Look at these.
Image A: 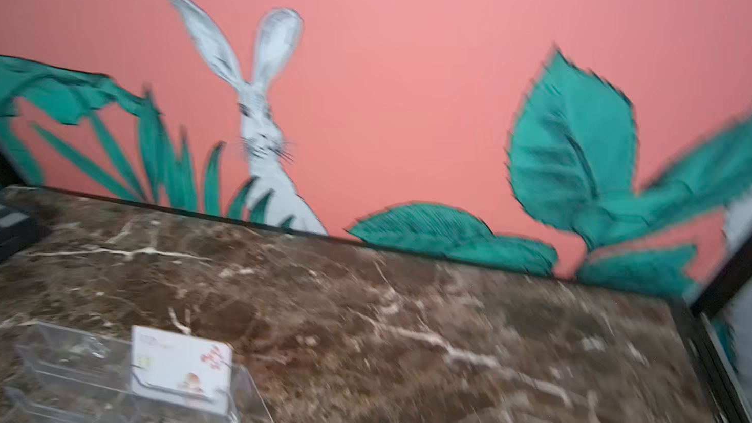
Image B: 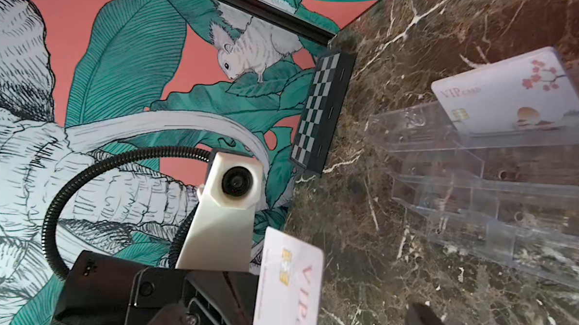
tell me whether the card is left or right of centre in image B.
right
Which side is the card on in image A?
left
